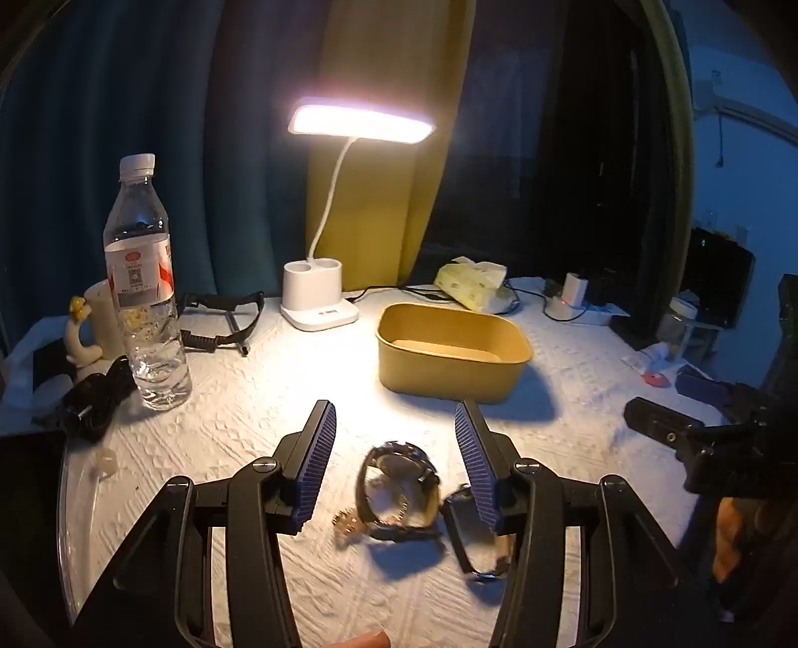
The true width of the yellow tray is 0.149 meters.
From where the picture was taken, the white desk lamp is about 0.436 meters away.
